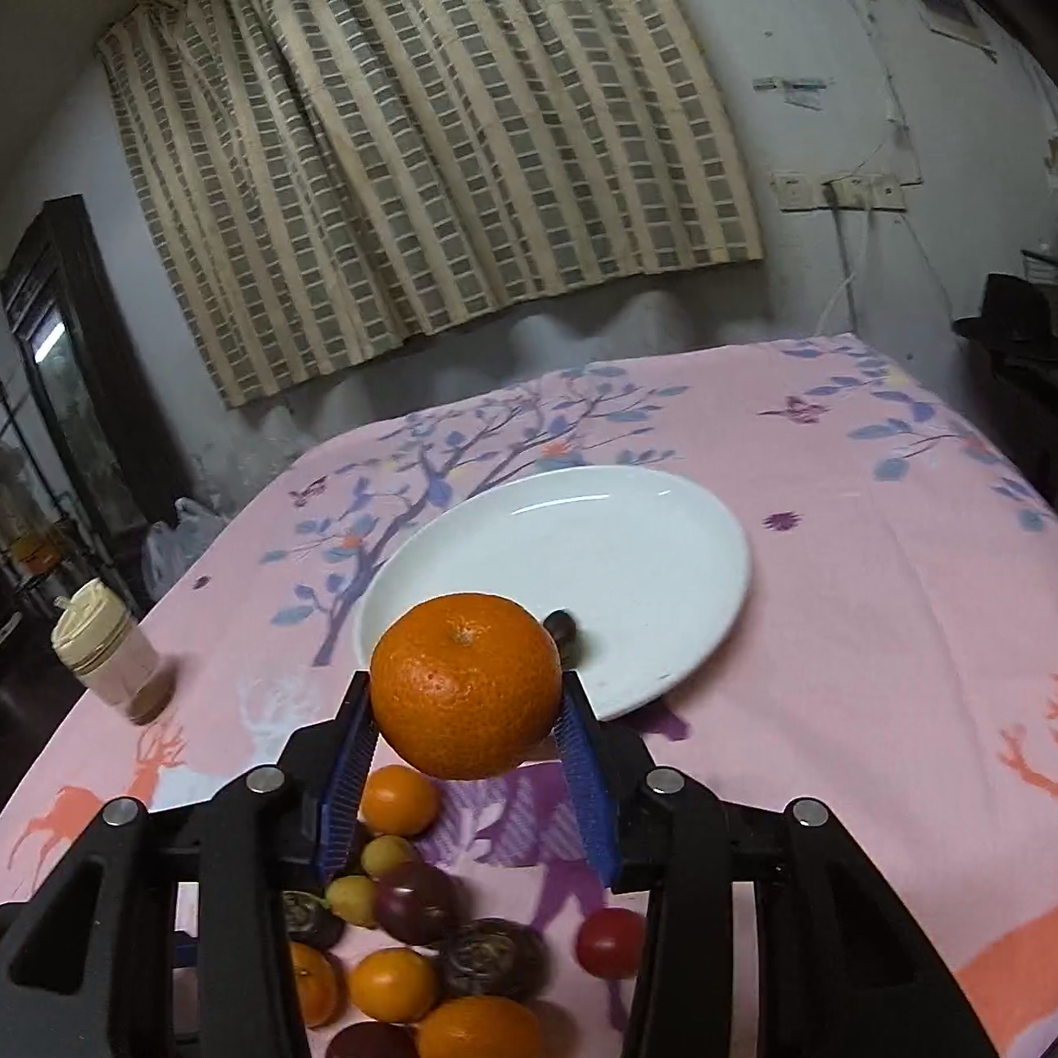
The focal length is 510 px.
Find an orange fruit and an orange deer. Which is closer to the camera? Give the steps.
Orange fruit: at (466, 671), depth ≈ 10.2 cm
Orange deer: at (75, 807), depth ≈ 30.3 cm
Depths: 10.2 < 30.3
Answer: orange fruit
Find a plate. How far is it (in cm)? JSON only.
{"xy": [630, 549], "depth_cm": 33.8}
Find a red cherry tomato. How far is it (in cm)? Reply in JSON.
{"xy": [608, 947], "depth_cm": 13.3}
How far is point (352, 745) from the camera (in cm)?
9.1
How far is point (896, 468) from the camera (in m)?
0.28
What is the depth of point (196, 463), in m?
1.58
